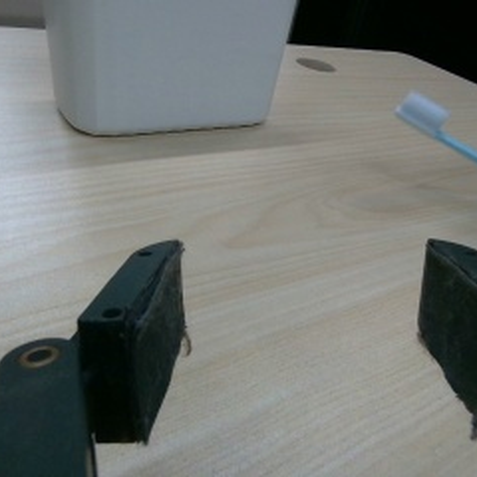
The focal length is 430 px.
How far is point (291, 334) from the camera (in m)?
0.166
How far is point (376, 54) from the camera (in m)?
0.640
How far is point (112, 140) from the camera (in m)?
0.259
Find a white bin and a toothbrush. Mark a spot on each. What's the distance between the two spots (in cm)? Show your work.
White bin: pixel (167, 64), depth ≈ 25.0 cm
Toothbrush: pixel (418, 110), depth ≈ 25.4 cm
Offset across the image ≈ 14.9 cm
Depth offset = 25.4 − 25.0 = 0.4 cm
Total distance = √(offset across the image² + depth offset²) = √(14.9² + 0.4²) = 14.9 cm
